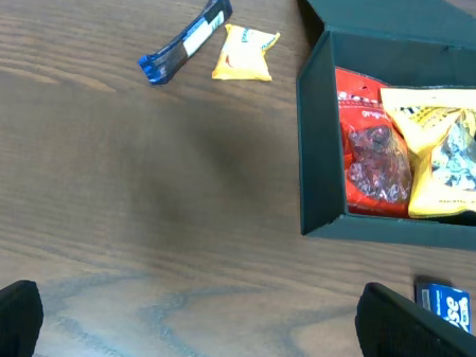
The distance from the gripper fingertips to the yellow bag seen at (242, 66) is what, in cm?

31.3

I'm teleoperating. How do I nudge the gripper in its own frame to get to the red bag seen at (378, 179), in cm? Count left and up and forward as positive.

[-16.6, -6.5, 21.0]

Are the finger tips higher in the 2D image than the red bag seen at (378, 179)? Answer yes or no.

no

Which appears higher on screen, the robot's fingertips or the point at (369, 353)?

the robot's fingertips

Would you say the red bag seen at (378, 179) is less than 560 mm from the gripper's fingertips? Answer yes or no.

yes

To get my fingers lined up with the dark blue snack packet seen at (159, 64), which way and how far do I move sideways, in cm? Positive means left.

3.9

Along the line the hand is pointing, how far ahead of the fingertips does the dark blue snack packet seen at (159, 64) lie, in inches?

11.7

